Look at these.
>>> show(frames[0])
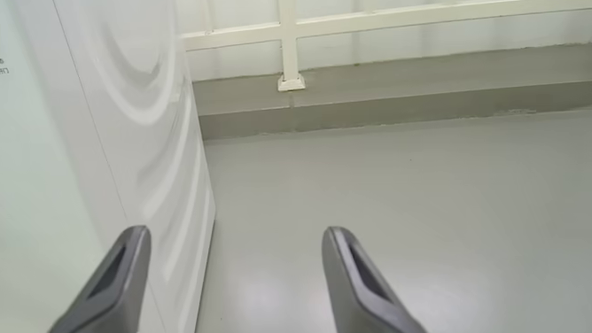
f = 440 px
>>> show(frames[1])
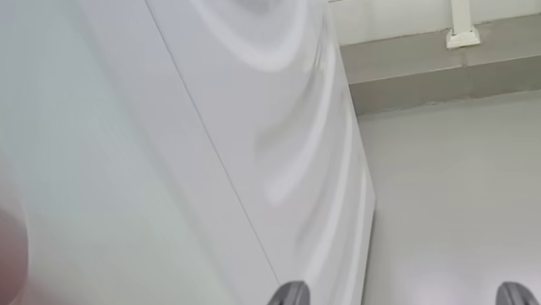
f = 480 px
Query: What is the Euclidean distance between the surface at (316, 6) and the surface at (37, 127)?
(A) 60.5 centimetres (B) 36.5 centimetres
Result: (B) 36.5 centimetres
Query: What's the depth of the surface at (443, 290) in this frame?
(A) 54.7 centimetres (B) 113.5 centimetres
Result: (A) 54.7 centimetres
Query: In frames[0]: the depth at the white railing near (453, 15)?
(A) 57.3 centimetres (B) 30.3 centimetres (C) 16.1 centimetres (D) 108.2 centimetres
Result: (D) 108.2 centimetres
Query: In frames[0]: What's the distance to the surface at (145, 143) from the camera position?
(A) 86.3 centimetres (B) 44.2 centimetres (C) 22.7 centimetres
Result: (B) 44.2 centimetres
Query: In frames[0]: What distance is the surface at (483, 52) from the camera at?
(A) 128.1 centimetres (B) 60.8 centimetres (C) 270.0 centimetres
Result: (A) 128.1 centimetres
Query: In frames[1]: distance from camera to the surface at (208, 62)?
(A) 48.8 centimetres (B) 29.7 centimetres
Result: (B) 29.7 centimetres
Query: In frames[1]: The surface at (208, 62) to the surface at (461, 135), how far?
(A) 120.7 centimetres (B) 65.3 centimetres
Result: (B) 65.3 centimetres
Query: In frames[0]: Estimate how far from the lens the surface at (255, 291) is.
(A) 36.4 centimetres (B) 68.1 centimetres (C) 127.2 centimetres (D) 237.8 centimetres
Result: (B) 68.1 centimetres
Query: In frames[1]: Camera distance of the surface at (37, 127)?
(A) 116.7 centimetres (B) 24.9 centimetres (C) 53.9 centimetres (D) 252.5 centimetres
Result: (B) 24.9 centimetres
